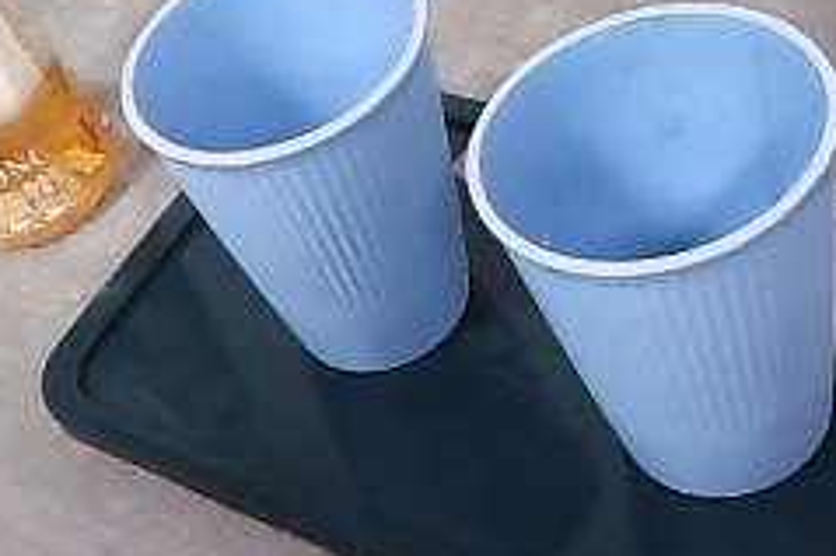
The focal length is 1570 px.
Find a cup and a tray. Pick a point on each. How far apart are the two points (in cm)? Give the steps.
Cup: at (655, 159), depth ≈ 39.9 cm
Tray: at (463, 473), depth ≈ 43.6 cm
Offset across the image ≈ 9.7 cm
Depth offset = 43.6 - 39.9 = 3.7 cm
Distance = sqrt(offset across the image^2 + depth offset^2) = sqrt(9.7^2 + 3.7^2) = 10.4 cm
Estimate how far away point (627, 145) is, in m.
0.40
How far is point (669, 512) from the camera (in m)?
0.41
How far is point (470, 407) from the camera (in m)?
0.45
